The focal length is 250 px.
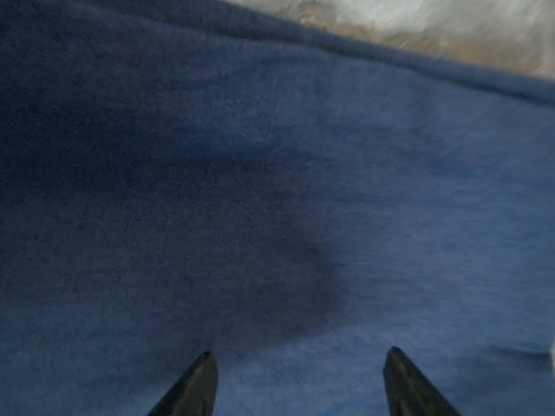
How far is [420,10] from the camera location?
132mm

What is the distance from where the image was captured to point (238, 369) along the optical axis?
0.12 meters

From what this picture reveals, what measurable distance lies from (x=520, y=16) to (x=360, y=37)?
0.10 meters

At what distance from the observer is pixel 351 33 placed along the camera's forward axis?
0.423ft

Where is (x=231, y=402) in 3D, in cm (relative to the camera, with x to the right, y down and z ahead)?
(-2.2, 8.8, 11.9)

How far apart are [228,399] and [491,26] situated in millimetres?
233

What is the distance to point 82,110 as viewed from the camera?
0.346 ft

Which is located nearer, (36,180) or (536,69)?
(36,180)

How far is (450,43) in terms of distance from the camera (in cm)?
13.3

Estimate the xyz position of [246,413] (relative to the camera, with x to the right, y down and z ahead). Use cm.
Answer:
(-1.5, 9.5, 12.0)

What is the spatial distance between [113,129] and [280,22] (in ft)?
0.29

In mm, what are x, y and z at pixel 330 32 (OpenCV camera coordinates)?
(27, -83, 128)

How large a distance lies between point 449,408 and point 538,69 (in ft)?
0.60

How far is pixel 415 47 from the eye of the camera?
132 mm

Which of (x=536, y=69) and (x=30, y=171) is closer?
(x=30, y=171)

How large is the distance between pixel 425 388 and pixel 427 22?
16.2 centimetres

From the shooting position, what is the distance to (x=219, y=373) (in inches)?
4.66

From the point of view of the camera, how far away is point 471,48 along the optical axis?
0.14 metres

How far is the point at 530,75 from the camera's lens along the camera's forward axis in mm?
137

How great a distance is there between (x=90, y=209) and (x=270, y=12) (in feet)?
0.38
